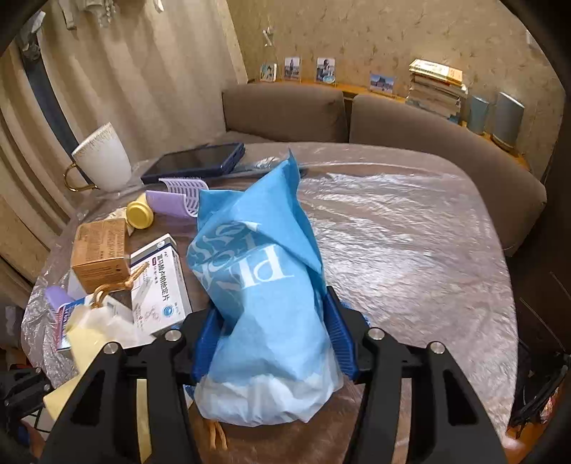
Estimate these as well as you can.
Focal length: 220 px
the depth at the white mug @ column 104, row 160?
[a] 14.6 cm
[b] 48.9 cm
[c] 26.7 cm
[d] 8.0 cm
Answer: c
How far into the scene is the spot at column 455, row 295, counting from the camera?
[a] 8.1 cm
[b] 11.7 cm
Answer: b
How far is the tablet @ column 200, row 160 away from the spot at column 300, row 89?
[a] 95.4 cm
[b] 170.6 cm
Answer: a
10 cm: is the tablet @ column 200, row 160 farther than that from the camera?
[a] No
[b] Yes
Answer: b
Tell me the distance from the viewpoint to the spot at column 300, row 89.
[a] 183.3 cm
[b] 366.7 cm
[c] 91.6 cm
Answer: c
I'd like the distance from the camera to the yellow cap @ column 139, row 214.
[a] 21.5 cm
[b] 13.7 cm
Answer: a
